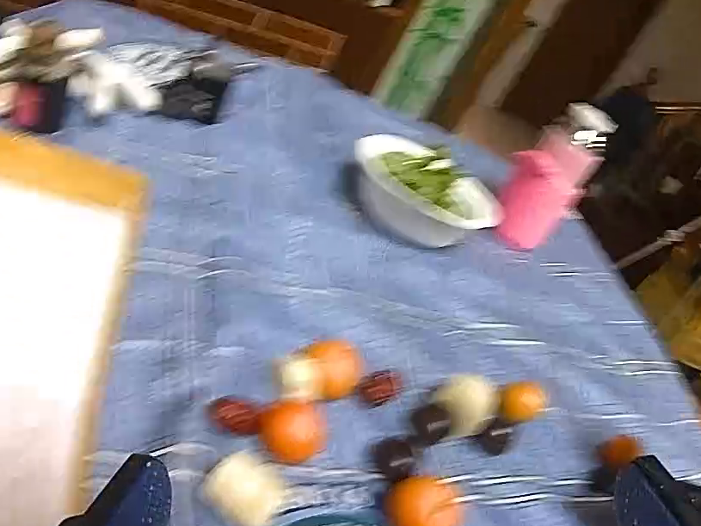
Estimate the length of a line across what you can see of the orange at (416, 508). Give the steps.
Physical span ≈ 3.9 cm
Opposite edges: (384, 508), (460, 508)
Span in the image = 460 − 384 = 76 px
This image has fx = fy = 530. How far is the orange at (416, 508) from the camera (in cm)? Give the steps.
Depth = focal length × physical span ÷ span in the image = 530 × 3.9 ÷ 76 = 27.2 cm
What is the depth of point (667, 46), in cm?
374.5
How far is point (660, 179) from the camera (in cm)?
326.2
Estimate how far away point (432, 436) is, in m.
0.308
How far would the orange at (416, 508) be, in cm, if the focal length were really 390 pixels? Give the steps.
Depth = focal length × physical span ÷ span in the image = 390 × 3.9 ÷ 76 = 20.0 cm
